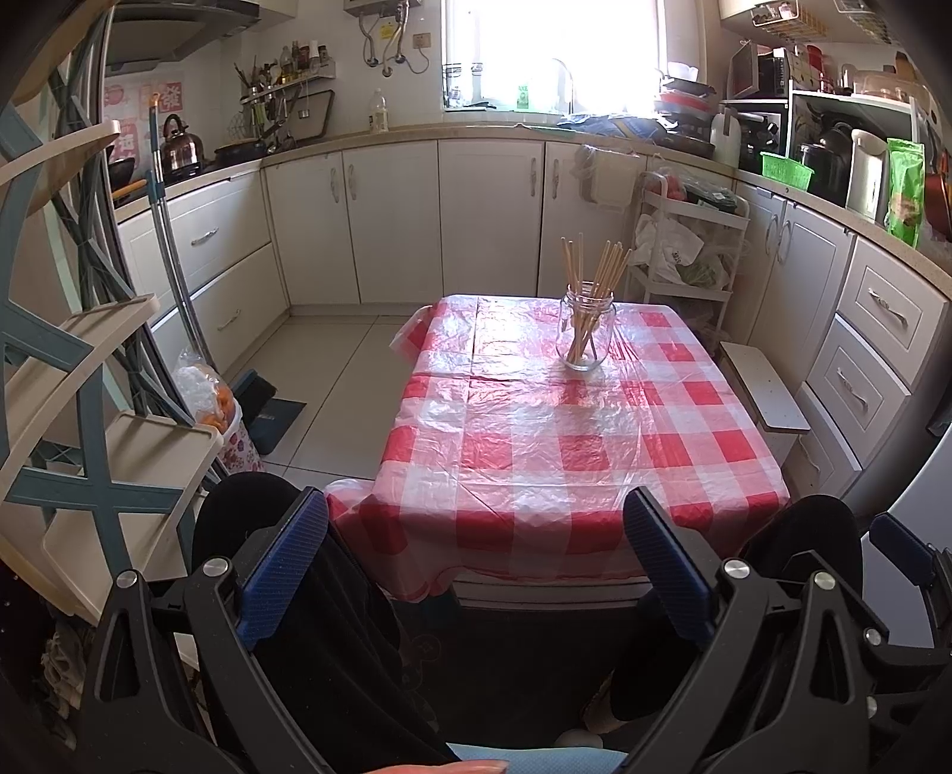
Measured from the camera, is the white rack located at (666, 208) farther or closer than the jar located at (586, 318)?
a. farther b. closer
a
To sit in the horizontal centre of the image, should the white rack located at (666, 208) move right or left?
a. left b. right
a
